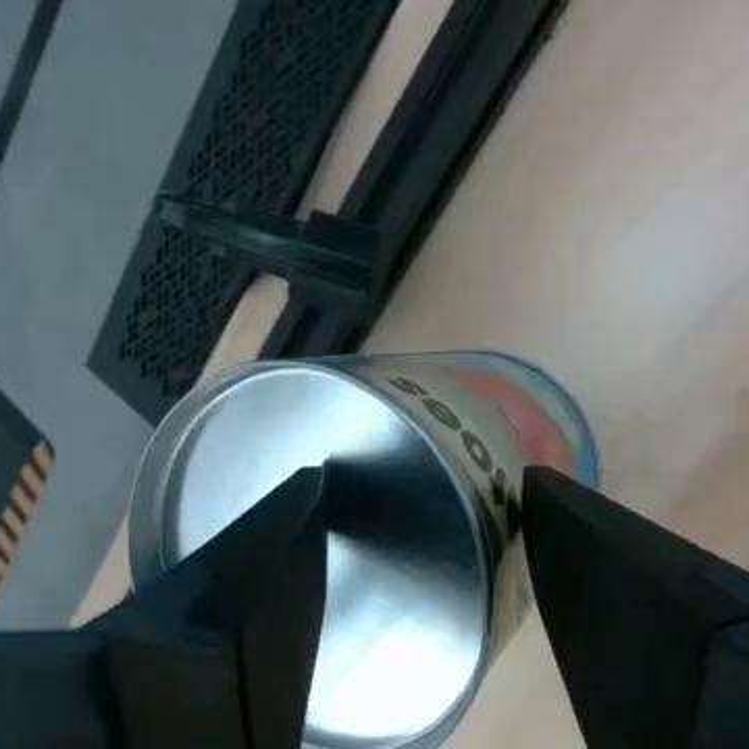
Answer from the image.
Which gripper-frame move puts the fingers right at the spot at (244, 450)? left by 1.1 inches, up by 0.3 inches, forward by 0.0 inches
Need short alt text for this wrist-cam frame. Robot gripper around a shiny metal can
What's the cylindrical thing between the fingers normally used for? Storing food or other goods
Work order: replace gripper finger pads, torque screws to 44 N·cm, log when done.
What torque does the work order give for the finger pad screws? The screws should be torqued to 44 N·cm.
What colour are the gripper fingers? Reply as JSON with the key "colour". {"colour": "black"}
